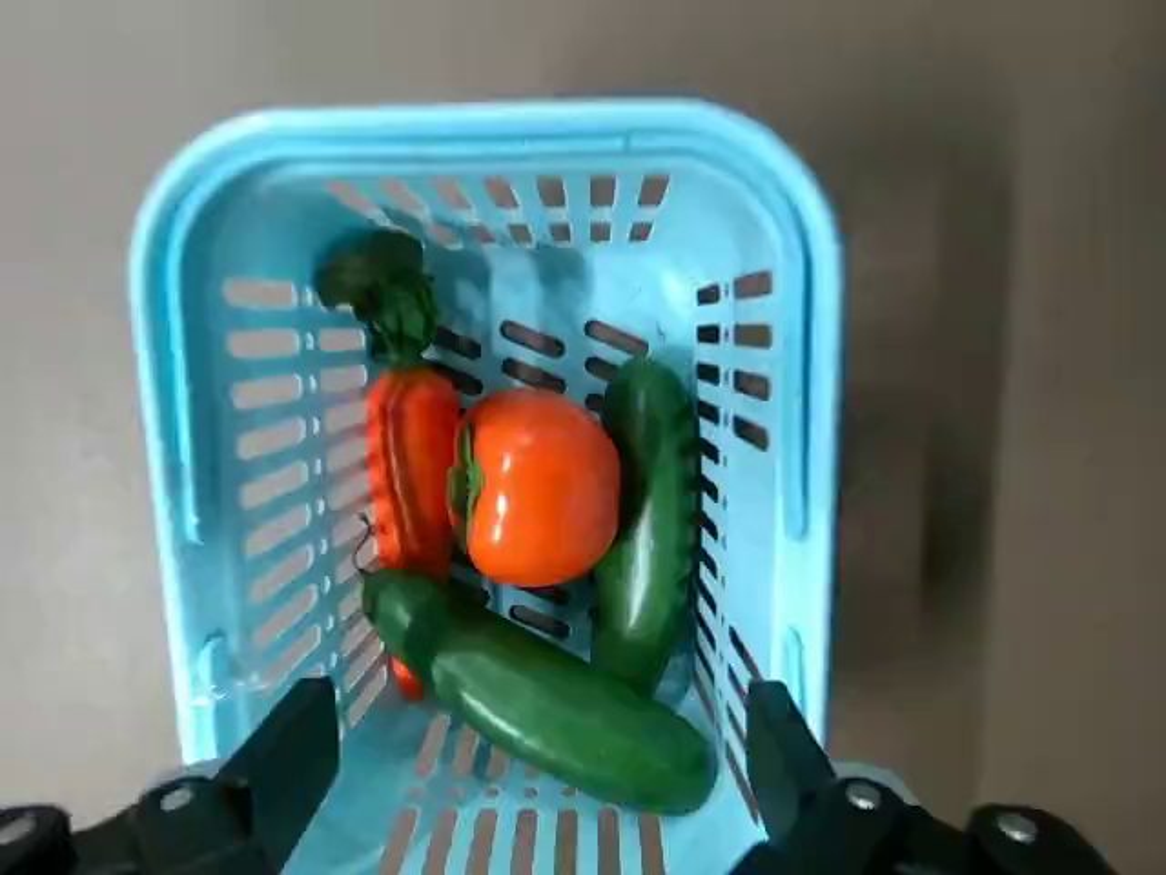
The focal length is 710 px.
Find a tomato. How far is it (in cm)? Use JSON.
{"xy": [536, 489], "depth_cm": 27.3}
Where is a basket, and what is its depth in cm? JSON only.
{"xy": [802, 367], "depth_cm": 19.7}
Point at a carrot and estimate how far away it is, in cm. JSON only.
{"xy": [410, 474], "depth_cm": 31.6}
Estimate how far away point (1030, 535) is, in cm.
35.9
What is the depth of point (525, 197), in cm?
24.5
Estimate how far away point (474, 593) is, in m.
0.355
